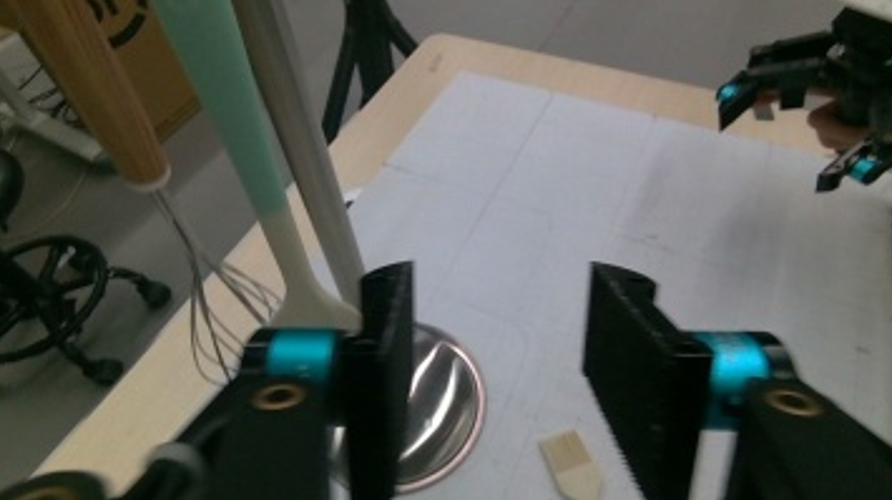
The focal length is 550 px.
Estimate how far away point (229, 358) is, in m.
0.475
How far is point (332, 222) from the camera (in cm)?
26.2
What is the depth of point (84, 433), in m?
0.450
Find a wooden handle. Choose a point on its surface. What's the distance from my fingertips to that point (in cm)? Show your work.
Where the fingertips would meet: pixel (496, 316), depth ≈ 11.4 cm
Wooden handle: pixel (64, 31), depth ≈ 14.8 cm
Forward = object depth - fingertip depth = 14.8 - 11.4 = 3.4 cm
Right of the fingertips ≈ -11.6 cm
Down from the fingertips ≈ -7.6 cm
Distance = √(forward² + right² + down²) = √(3.4² + (-11.6)² + (-7.6)²) = 14.3 cm
